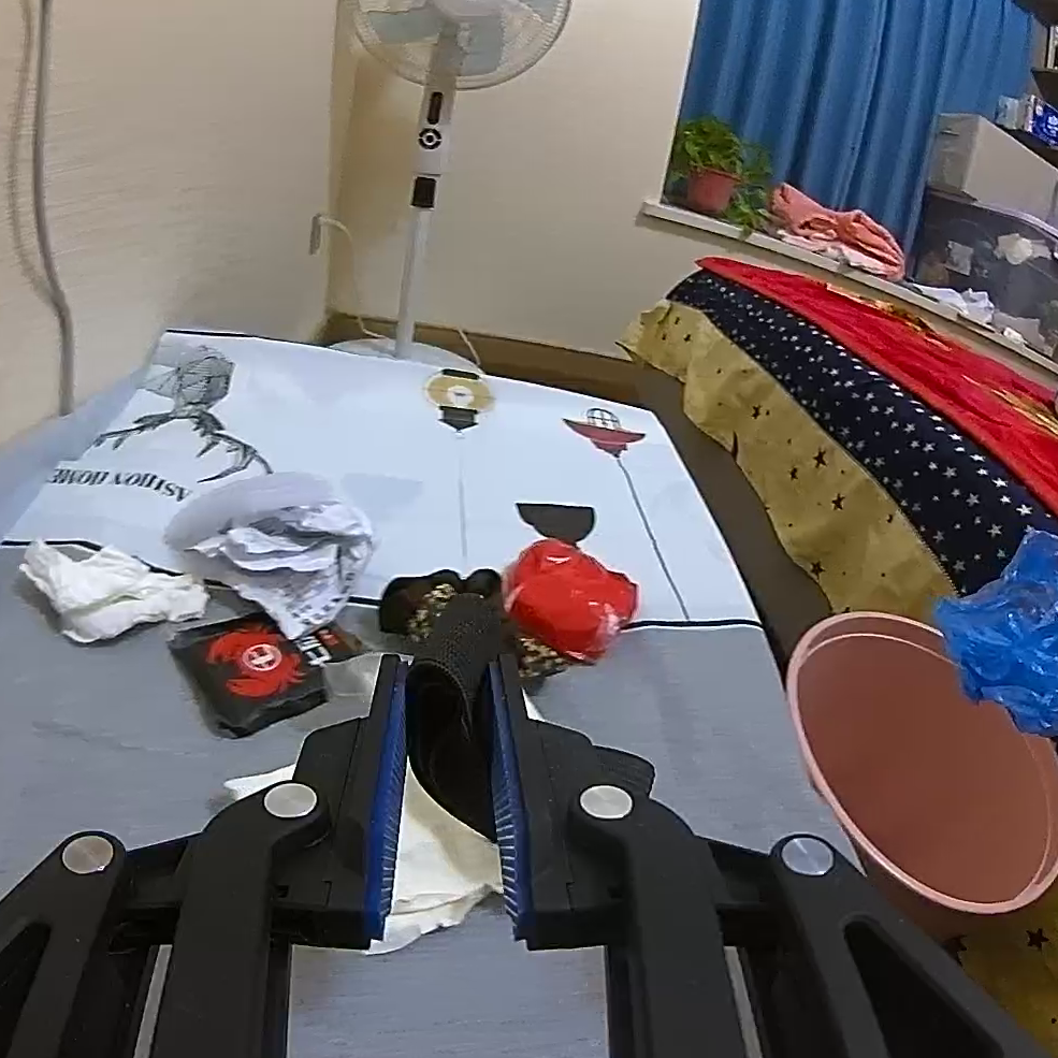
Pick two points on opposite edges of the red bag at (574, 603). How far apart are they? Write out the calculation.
True size ≈ 7.1 cm
Edges: (510, 565), (618, 630)
Size in the image = sqrt((618 - 510)^2 + (630 - 565)^2) = 126 px
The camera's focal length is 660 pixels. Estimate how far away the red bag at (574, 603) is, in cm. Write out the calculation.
Distance = focal length * true size / size in the image = 660 * 7.1 / 126 = 37.2 cm
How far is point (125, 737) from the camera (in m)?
0.247
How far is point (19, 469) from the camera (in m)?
0.355
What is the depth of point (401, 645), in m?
0.329
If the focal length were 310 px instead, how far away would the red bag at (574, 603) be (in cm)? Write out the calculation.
Distance = focal length * true size / size in the image = 310 * 7.1 / 126 = 17.5 cm
